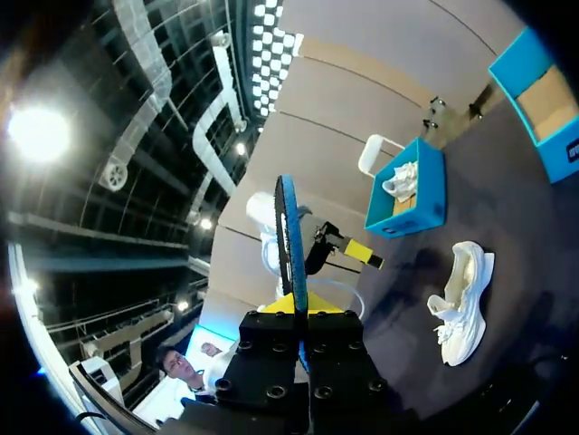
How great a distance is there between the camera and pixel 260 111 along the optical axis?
5.407 m

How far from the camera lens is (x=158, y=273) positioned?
435.9 cm

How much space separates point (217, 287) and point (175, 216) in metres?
4.482

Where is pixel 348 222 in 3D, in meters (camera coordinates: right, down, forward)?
(0.500, -0.004, 2.019)

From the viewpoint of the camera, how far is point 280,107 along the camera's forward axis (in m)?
1.880

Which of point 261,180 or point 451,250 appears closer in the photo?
point 451,250

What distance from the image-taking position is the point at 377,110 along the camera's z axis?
184.4cm

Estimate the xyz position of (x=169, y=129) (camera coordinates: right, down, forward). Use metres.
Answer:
(-3.258, -2.295, 3.418)

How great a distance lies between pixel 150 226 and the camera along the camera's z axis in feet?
13.530

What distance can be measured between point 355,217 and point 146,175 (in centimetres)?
468.6

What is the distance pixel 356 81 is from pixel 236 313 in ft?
9.923

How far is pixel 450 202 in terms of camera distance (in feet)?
1.602

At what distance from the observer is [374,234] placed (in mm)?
1033

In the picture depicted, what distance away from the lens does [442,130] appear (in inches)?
60.10

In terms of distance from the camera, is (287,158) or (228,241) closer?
(228,241)

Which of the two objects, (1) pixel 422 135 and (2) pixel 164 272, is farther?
(2) pixel 164 272

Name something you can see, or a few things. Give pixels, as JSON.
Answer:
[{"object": "shoe", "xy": [461, 302]}, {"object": "insole", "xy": [291, 249]}]

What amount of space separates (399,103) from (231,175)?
5876 mm
